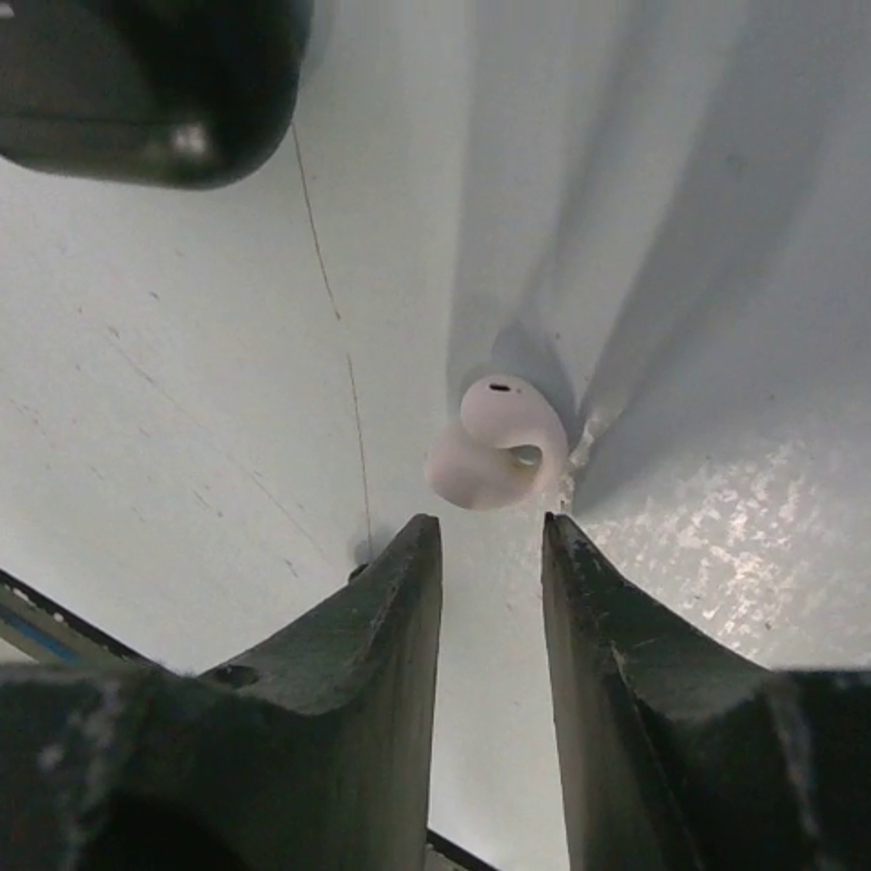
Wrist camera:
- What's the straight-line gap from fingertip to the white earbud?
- Looks like 14mm.
